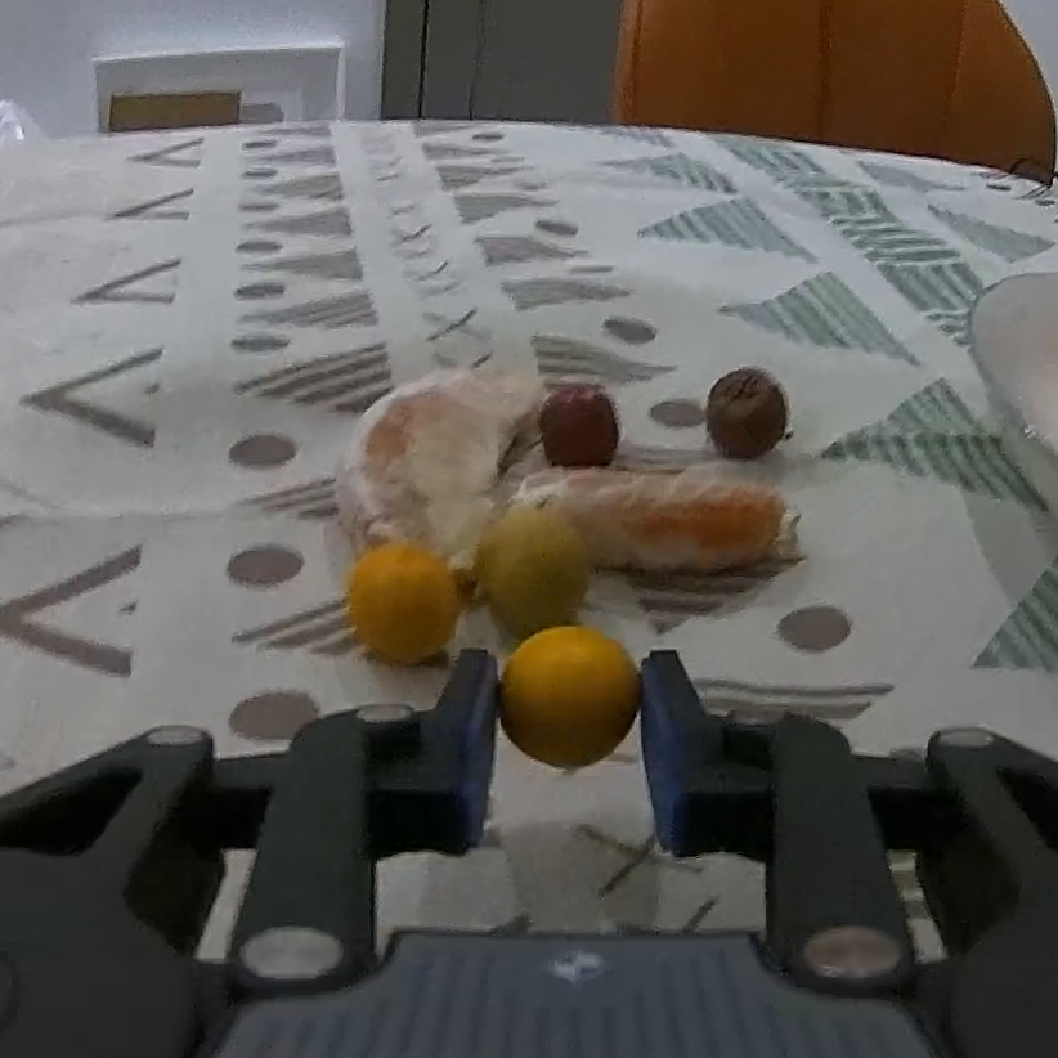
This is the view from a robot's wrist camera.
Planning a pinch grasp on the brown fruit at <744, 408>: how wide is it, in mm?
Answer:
Around 24 millimetres
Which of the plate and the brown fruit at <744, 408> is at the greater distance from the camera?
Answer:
The plate
